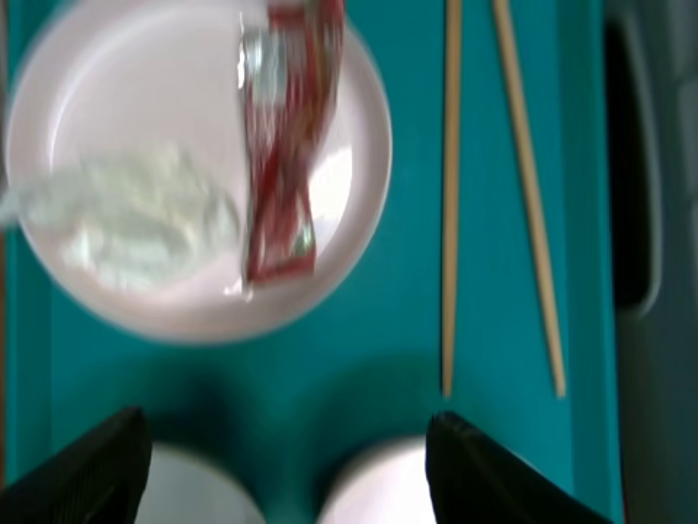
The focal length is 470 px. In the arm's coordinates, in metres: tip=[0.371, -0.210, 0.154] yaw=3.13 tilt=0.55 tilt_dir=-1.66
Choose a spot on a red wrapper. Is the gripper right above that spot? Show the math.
Red wrapper: at (291, 53)
Going straight down, the gripper lands at: (273, 355)
Offset right in the picture: about 0.005 m
Offset up in the picture: about 0.146 m
Picture right, in the arm's axes = (cos(yaw), sin(yaw)) = (cos(3.13), sin(3.13)) = (-1.000, 0.012)
Picture up, in the arm's axes = (-sin(yaw), cos(yaw)) = (-0.012, -1.000)
Move = offset right * picture right + offset up * picture up = 0.005 * (-1.000, 0.012) + 0.146 * (-0.012, -1.000) = (-0.007, -0.146) m
Goal = tip + move = (0.371, -0.210) + (-0.007, -0.146) = (0.364, -0.356) m
Distance to move = sqrt((-0.007)^2 + (-0.146)^2) = 0.146 m
Lined up (within 0.02 m)? 0.146 >= 0.02, so no
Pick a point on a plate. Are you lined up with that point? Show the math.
Plate: at (125, 88)
Going straight down, the gripper lands at: (273, 355)
Offset right in the picture: about -0.079 m
Offset up in the picture: about 0.136 m
Picture right, in the arm's axes = (cos(yaw), sin(yaw)) = (cos(3.13), sin(3.13)) = (-1.000, 0.012)
Picture up, in the arm's axes = (-sin(yaw), cos(yaw)) = (-0.012, -1.000)
Move = offset right * picture right + offset up * picture up = -0.079 * (-1.000, 0.012) + 0.136 * (-0.012, -1.000) = (0.077, -0.137) m
Goal = tip + move = (0.371, -0.210) + (0.077, -0.137) = (0.448, -0.347) m
Distance to move = sqrt(0.077^2 + (-0.137)^2) = 0.157 m
Lined up (within 0.02 m)? 0.157 >= 0.02, so no
